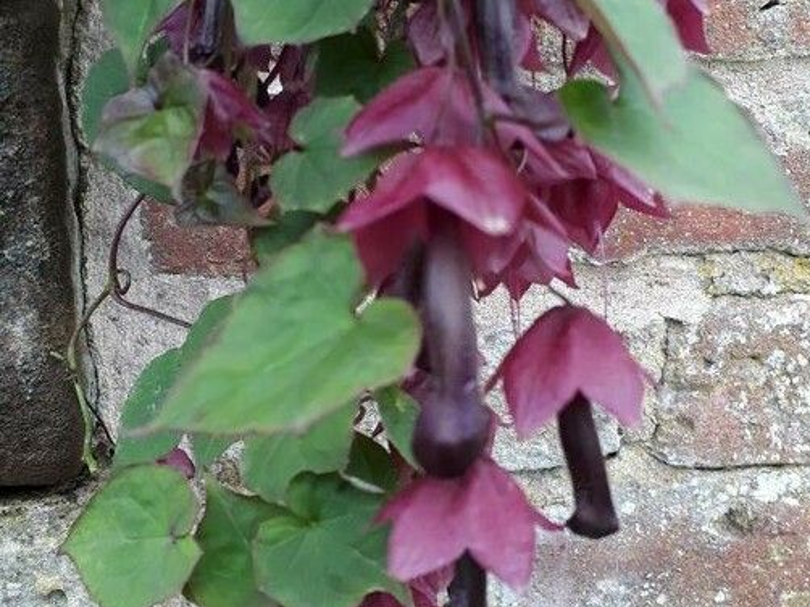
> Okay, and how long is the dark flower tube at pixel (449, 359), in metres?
About 0.062 metres, I think.
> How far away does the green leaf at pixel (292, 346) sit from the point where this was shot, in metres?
It's roughly 0.410 metres from the lens.
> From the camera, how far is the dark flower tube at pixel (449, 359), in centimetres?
Maybe 43.1 centimetres.
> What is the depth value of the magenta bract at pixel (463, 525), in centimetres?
Its depth is about 45.3 centimetres.
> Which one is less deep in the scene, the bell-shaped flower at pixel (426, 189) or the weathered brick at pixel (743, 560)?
the bell-shaped flower
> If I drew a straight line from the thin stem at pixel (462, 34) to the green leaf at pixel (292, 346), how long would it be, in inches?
I get 3.3 inches.
